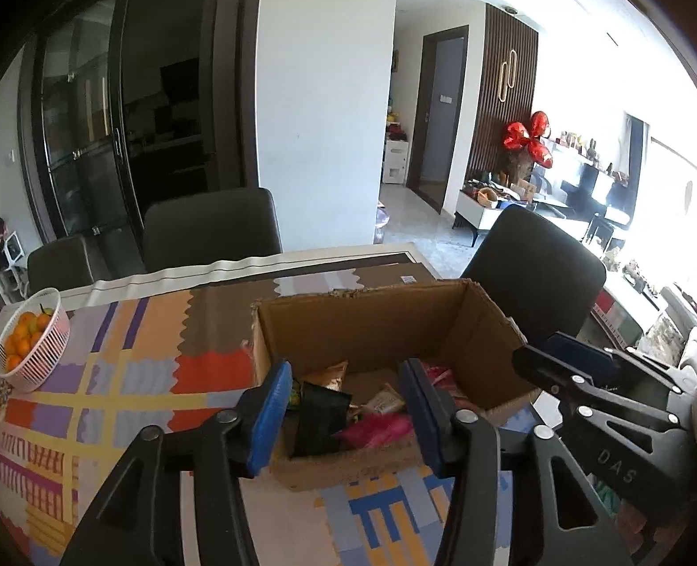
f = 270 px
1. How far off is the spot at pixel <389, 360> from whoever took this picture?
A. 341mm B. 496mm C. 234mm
A. 341mm
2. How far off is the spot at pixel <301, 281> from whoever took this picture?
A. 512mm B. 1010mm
A. 512mm
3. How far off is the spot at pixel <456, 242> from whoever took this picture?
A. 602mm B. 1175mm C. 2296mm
C. 2296mm
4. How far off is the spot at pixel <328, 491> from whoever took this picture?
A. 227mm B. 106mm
A. 227mm
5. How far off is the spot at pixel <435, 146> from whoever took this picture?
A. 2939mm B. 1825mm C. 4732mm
A. 2939mm
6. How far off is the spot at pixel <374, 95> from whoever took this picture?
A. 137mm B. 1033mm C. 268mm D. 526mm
B. 1033mm
